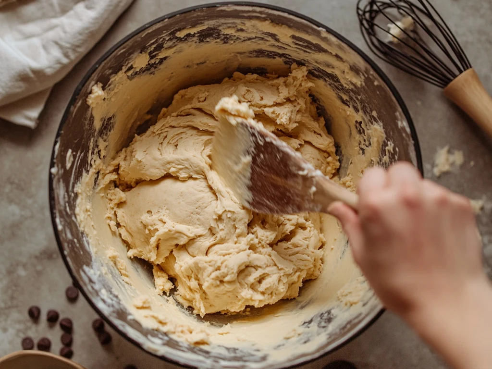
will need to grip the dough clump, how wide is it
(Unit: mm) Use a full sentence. The dough clump measures 173 millimeters across.
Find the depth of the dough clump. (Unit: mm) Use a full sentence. In this image, the depth of the dough clump is roughly 480 millimeters.
